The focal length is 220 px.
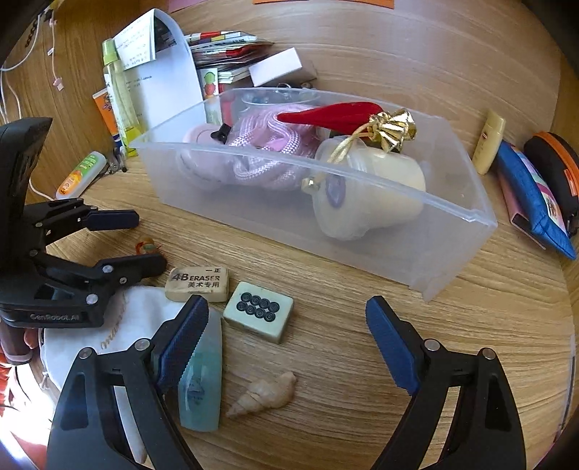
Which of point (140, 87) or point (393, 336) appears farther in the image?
point (140, 87)

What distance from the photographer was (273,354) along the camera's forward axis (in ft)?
0.373

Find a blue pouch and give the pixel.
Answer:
(532, 203)

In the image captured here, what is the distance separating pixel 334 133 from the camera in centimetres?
13.6

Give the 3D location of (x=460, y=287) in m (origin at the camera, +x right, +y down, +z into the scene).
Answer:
(0.135, 0.037, 0.130)

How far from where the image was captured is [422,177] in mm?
128

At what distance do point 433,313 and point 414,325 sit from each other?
0.019 meters

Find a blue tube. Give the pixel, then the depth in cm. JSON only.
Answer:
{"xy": [201, 383], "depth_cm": 9.0}

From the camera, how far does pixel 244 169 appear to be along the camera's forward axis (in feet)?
0.389

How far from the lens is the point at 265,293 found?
0.121 m

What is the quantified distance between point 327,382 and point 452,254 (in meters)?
0.096

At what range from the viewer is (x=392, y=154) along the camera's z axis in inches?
4.96

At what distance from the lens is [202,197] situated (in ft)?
0.532

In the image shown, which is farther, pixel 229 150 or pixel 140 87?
pixel 140 87

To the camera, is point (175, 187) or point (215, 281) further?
point (175, 187)

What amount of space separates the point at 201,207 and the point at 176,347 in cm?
12.8

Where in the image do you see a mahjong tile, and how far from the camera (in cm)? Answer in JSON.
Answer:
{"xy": [258, 312], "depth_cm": 11.4}

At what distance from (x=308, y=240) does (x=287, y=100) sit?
0.589ft

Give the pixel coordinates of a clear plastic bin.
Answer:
(416,253)

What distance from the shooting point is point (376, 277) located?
0.468 feet

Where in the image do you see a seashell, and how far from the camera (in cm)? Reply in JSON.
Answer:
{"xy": [264, 395], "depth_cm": 8.7}

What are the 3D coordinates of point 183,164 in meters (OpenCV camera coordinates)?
(-0.071, -0.052, 0.137)
